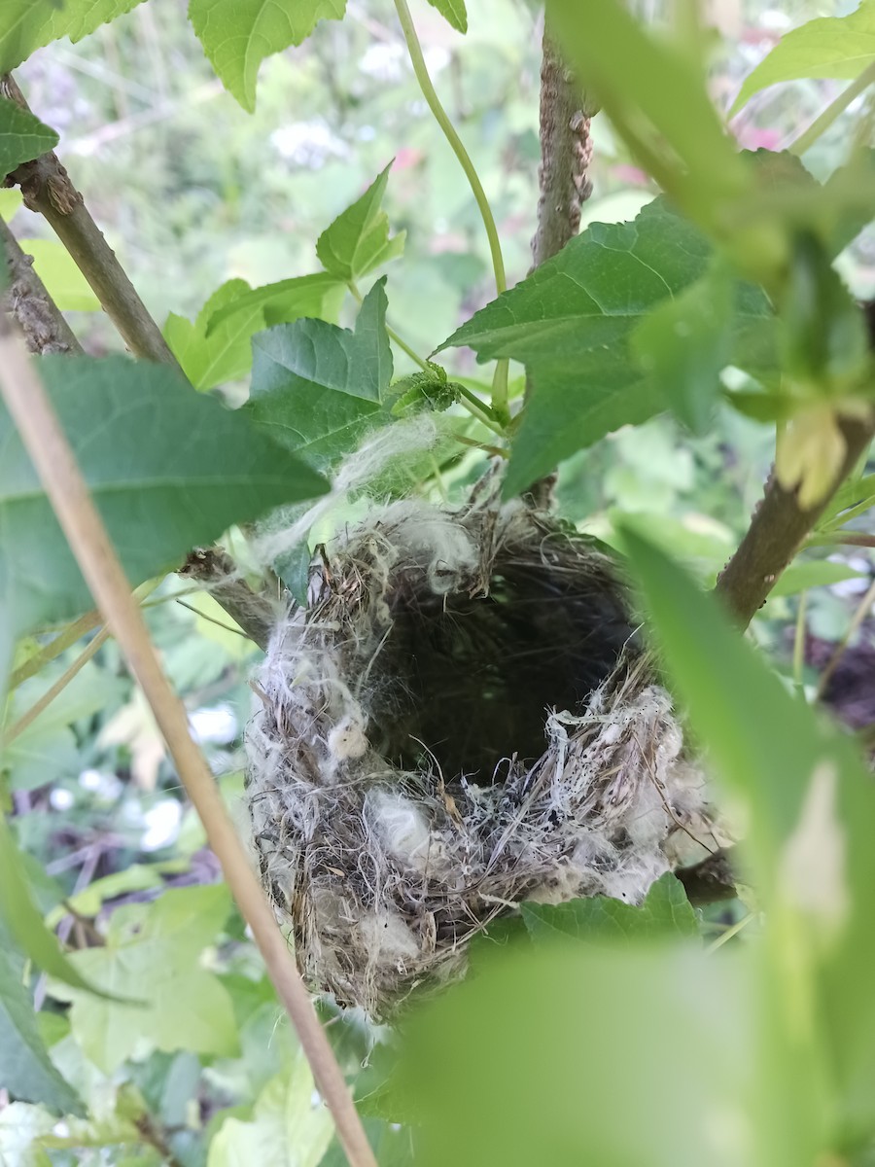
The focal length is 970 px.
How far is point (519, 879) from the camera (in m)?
0.18
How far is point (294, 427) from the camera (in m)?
0.17
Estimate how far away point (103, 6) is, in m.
0.16
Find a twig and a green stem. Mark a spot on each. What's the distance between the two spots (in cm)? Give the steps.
Twig: at (559, 181), depth ~ 17.6 cm
Green stem: at (465, 392), depth ~ 17.2 cm
Difference in the image plane ~ 4.3 cm
Depth difference = 17.6 - 17.2 = 0.4 cm
Distance = sqrt(difference in the image plane**2 + depth difference**2) = sqrt(4.3**2 + 0.4**2) = 4.3 cm
